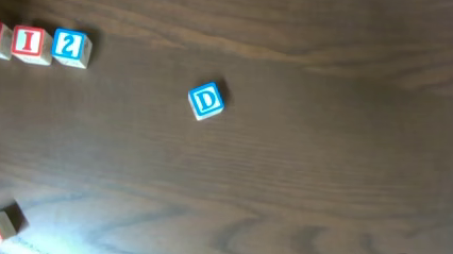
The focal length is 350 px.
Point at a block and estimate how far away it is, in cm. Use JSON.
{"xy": [72, 46], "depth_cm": 35.2}
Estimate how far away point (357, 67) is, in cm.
41.2
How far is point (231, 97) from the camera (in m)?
0.397
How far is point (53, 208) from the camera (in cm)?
37.5
